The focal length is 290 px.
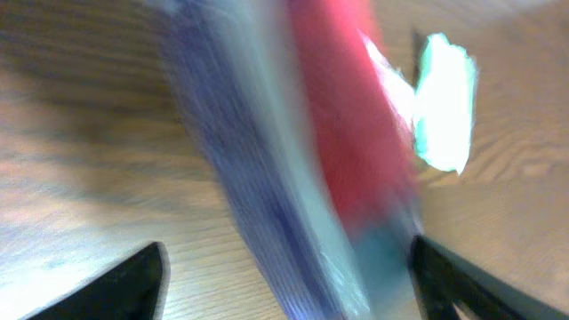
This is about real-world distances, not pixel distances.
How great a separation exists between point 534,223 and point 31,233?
1.869 feet

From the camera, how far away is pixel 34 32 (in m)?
0.139

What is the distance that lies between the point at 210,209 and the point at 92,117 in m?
0.081

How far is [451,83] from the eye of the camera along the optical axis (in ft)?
0.965

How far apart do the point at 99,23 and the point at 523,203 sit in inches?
20.56

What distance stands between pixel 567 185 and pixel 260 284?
0.592 metres

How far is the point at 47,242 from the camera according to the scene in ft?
0.453

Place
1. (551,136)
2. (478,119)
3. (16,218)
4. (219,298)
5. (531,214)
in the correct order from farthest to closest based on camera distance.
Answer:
(551,136) → (531,214) → (478,119) → (219,298) → (16,218)

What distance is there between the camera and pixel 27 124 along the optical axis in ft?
0.445

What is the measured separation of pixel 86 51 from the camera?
0.489 feet

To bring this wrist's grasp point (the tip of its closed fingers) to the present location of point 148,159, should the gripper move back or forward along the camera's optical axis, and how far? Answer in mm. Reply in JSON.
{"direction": "forward", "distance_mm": 67}

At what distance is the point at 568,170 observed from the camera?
1.634 feet

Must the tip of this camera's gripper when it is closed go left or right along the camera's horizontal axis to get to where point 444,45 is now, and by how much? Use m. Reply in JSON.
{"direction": "right", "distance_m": 0.165}

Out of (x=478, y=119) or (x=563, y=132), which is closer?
(x=478, y=119)

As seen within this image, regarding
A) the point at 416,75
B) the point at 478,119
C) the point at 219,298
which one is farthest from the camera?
the point at 478,119

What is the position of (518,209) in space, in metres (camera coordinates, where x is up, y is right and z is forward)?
(-0.070, 0.327, 0.394)

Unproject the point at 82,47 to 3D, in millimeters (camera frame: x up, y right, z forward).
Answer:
(58, -104, 148)

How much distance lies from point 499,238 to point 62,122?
459 millimetres

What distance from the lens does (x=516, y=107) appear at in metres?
0.404

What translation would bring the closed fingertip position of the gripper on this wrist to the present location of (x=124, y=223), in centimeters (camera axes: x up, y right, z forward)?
(0.0, -8.5, 6.0)

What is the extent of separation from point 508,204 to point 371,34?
305 millimetres

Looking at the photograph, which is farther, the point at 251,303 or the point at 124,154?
the point at 251,303

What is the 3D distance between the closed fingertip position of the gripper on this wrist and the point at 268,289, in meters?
0.115

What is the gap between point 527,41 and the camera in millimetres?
434

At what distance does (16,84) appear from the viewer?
0.441 ft

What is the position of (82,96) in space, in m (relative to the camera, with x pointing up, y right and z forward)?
(0.032, -0.103, 0.147)
